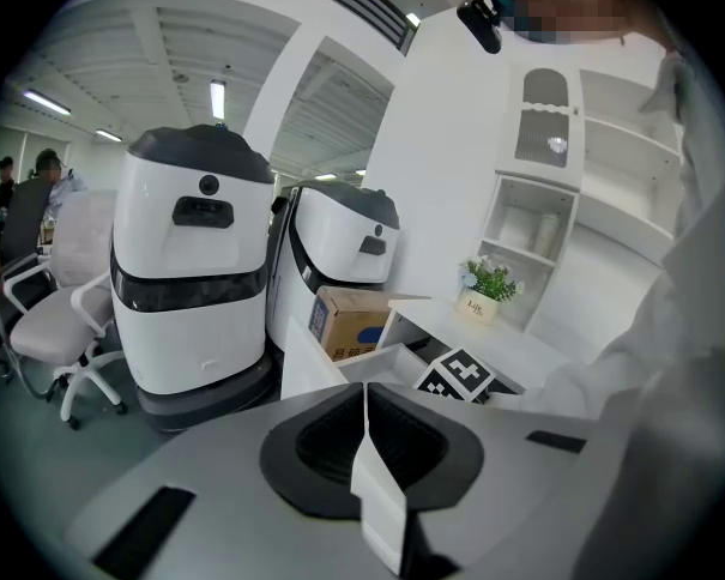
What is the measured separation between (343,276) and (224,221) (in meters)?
0.47

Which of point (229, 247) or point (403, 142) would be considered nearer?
point (229, 247)

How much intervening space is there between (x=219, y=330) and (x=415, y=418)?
0.68m

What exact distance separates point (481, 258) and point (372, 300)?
371 millimetres

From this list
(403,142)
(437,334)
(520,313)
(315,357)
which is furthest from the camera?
(403,142)

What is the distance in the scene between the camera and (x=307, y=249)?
715 mm

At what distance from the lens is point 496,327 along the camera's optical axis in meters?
0.46

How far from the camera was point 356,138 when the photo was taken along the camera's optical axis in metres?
2.77

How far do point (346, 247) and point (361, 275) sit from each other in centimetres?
15.8

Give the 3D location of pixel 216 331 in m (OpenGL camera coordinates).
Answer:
(-0.491, -0.135, -0.503)

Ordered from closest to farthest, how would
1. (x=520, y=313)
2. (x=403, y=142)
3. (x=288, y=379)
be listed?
(x=288, y=379) → (x=520, y=313) → (x=403, y=142)

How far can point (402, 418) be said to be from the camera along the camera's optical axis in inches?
2.81

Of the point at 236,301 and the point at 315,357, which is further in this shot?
the point at 236,301

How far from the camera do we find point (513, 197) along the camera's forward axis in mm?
555

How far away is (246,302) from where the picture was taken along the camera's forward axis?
581mm

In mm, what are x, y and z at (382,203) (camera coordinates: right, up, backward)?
(89, 387, -757)

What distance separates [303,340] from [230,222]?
461 mm

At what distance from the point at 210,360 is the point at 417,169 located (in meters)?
1.43

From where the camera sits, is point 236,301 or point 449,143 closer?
point 236,301

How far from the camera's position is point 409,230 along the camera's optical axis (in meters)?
1.06

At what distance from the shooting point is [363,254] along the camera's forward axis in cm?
78.1

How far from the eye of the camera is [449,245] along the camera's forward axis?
0.86 m

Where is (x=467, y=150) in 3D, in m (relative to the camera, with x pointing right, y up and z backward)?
(0.559, 0.755, -0.750)
